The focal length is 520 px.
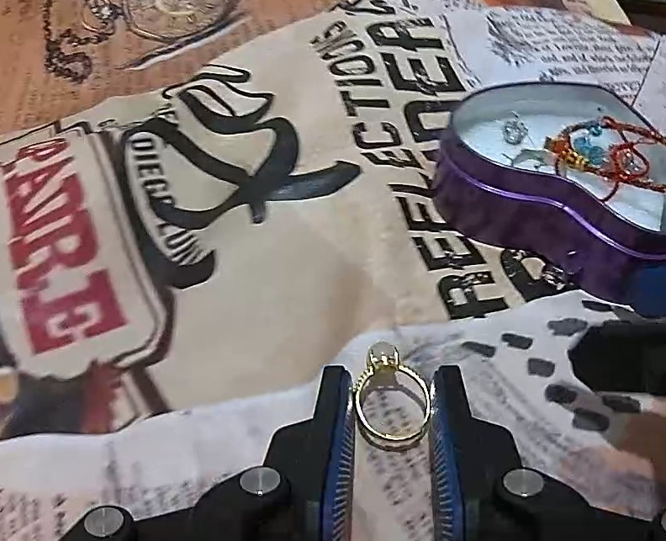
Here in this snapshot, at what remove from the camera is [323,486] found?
0.270 feet

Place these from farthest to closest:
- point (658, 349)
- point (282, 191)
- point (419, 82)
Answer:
point (419, 82) → point (282, 191) → point (658, 349)

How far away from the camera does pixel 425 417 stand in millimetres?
124

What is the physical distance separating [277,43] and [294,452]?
0.905 ft

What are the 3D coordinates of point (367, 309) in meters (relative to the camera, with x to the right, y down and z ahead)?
(0.010, 0.011, 0.151)

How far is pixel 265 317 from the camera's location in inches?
6.51

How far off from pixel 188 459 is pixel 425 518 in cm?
6.6

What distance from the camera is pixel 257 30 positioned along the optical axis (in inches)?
16.01

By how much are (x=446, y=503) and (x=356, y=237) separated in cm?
10.4

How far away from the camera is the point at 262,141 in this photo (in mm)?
217

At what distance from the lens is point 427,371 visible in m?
0.14

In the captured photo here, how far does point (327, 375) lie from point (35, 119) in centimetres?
39.1

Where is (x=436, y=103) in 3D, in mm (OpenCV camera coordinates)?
(49, -82, 240)

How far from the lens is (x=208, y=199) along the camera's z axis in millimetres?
218

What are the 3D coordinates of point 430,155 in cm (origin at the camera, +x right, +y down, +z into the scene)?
(4.2, -5.0, 21.9)

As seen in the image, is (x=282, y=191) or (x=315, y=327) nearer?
(x=315, y=327)

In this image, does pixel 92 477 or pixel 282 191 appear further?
pixel 282 191

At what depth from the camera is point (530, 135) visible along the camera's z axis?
0.19 meters

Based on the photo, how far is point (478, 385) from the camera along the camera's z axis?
0.14 metres

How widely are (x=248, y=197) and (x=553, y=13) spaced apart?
271 mm

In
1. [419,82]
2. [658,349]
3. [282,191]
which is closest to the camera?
[658,349]

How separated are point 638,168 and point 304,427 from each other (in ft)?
0.52

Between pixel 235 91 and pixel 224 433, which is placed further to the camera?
pixel 235 91
